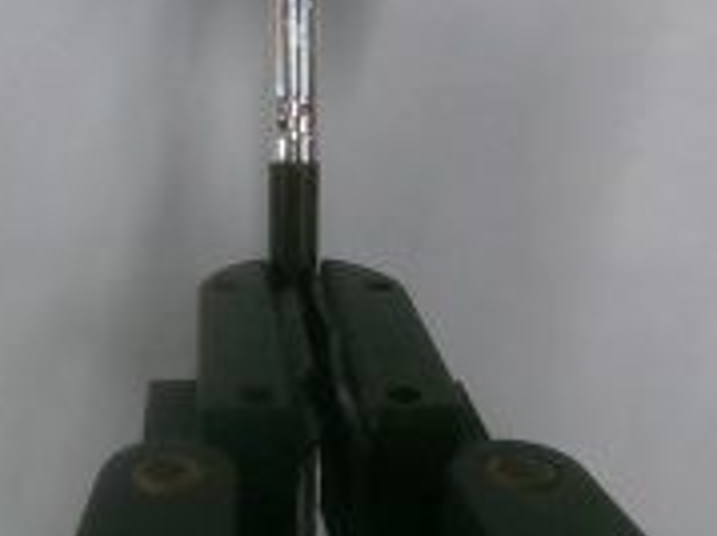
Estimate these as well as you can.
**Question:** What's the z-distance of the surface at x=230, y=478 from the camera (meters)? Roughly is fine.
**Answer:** 0.07 meters.

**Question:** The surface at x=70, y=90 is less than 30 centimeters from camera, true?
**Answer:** Yes.

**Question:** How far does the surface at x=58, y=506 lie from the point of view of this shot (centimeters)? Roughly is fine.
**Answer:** 11 centimeters.

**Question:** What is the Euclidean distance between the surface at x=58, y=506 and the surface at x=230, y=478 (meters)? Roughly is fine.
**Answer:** 0.06 meters.

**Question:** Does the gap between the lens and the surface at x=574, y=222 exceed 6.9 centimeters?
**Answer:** Yes.

